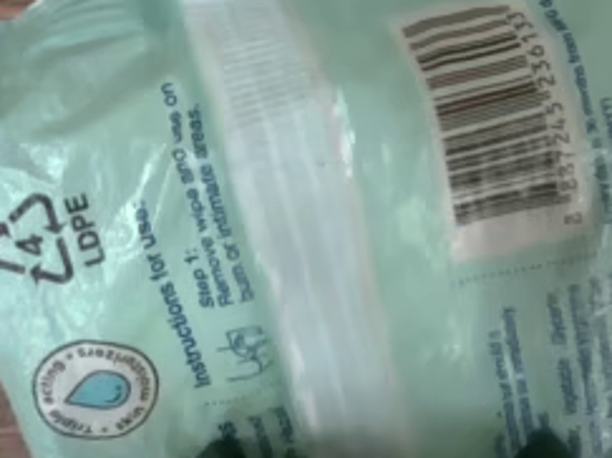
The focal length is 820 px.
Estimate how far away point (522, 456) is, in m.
0.09
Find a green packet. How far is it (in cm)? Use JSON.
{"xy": [280, 172], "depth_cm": 8.2}
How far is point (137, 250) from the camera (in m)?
0.08
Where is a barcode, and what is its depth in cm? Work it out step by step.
Position in the image: (477, 46)
Edge pixels: (467, 9), (525, 212)
Span in the image = √((525 − 467)² + (212 − 9)²) = 211 px
True span ≈ 2.3 cm
Depth = focal length × true span / span in the image = 820 × 2.3 / 211 = 8.9 cm
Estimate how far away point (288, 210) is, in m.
0.08
